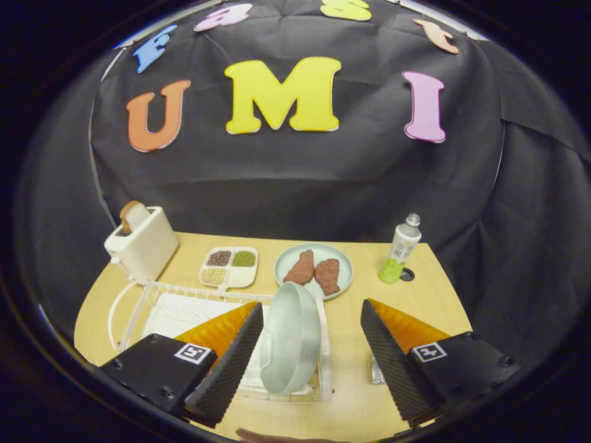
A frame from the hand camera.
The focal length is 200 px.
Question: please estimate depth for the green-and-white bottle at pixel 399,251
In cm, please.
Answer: 38.5 centimeters

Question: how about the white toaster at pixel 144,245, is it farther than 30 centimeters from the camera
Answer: Yep

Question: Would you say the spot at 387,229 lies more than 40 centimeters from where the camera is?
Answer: Yep

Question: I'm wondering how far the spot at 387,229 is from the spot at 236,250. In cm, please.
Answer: 53.4 centimeters

